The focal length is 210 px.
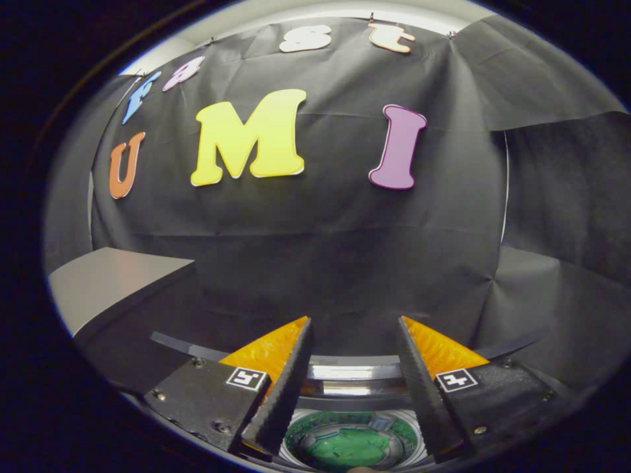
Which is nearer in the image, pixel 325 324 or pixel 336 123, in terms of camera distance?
pixel 336 123

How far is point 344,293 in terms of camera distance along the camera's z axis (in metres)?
0.587

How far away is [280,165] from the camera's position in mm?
519

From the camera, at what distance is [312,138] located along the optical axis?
0.497 meters

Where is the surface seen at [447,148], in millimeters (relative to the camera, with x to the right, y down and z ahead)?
(345, -287, 449)

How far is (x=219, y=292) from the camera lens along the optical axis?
623mm

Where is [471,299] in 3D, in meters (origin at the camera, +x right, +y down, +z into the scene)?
(0.454, 0.220, 0.478)

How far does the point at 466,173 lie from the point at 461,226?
17.5 cm

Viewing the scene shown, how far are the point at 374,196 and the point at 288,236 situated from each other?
257mm

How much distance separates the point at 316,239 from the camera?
0.561 m

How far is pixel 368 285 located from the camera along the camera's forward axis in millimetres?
574

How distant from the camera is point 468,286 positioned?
48.0 centimetres

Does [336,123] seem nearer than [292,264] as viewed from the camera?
Yes

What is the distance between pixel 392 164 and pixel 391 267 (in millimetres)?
322

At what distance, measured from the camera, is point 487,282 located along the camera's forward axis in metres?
0.457

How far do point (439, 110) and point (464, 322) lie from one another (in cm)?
76.6

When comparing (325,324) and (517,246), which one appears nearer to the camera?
(517,246)

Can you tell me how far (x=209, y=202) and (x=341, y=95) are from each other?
50.5 cm

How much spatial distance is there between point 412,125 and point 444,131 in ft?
0.323

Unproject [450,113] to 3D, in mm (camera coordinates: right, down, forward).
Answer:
(365, -426, 418)

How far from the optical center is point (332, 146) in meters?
0.499
